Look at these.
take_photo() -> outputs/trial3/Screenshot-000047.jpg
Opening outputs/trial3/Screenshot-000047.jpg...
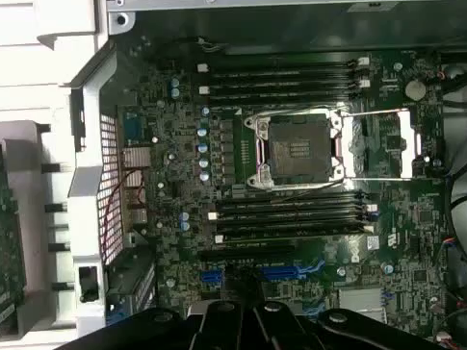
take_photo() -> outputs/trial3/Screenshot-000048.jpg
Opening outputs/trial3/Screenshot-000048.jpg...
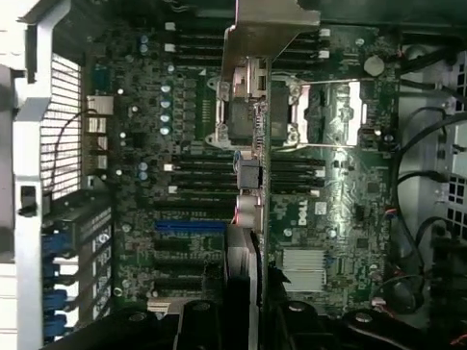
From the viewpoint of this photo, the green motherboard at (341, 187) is thirty-nine centimetres away.
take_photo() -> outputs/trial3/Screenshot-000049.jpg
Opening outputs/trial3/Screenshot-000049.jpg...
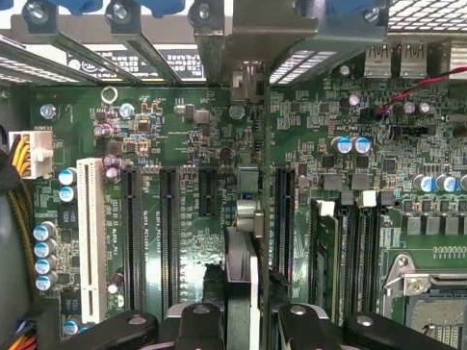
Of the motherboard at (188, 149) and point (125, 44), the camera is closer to point (125, 44).
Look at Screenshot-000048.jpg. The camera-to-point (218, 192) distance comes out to thirty-eight centimetres.
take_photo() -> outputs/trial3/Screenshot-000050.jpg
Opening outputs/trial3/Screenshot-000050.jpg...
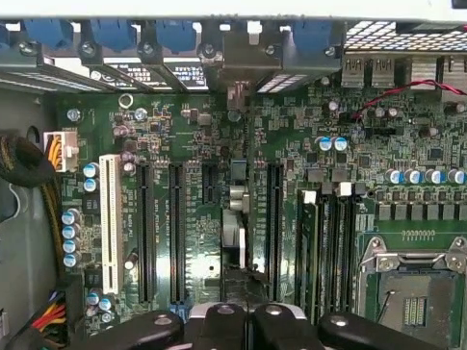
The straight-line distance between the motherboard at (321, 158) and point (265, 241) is six centimetres.
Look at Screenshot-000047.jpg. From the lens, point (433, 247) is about thirty-eight centimetres away.
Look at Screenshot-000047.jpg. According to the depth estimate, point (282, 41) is thirty-two centimetres from the camera.
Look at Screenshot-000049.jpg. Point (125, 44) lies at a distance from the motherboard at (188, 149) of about ten centimetres.
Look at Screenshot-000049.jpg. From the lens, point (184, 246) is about twenty-one centimetres away.
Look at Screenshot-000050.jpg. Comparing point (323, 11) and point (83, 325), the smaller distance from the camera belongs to point (323, 11).
